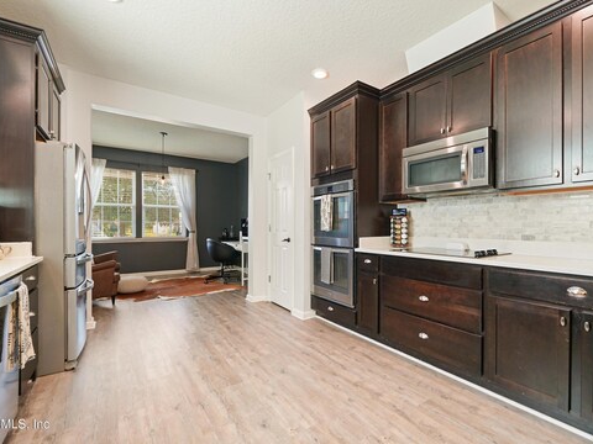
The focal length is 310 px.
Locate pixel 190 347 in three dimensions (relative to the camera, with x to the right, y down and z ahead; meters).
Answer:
(-0.93, 1.13, 2.94)

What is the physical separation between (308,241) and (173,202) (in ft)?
15.6

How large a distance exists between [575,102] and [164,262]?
23.9ft

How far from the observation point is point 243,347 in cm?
289

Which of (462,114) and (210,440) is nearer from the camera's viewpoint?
(210,440)

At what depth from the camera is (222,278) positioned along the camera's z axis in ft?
21.0

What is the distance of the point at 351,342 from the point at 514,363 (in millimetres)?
1429

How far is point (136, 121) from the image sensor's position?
5.11 m

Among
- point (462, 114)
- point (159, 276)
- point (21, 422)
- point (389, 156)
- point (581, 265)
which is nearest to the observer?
point (581, 265)

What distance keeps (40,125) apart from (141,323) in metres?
2.16

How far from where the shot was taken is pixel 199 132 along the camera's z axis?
5588 millimetres

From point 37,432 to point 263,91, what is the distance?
353 centimetres

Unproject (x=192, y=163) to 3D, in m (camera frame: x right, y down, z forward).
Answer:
(-2.35, -1.35, 7.48)

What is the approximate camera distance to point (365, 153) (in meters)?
3.08

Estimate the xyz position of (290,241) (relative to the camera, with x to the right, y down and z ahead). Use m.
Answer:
(-0.05, 0.24, 4.01)

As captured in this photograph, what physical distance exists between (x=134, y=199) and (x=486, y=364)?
7087 mm

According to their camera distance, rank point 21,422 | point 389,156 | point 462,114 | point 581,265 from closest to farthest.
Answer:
point 581,265, point 21,422, point 462,114, point 389,156

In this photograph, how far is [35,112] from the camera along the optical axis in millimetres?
2529

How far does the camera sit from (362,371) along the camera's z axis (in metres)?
2.30

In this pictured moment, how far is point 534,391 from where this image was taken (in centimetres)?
163

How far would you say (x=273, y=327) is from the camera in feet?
11.1

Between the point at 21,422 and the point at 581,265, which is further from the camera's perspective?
the point at 21,422

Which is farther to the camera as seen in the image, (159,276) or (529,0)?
(159,276)
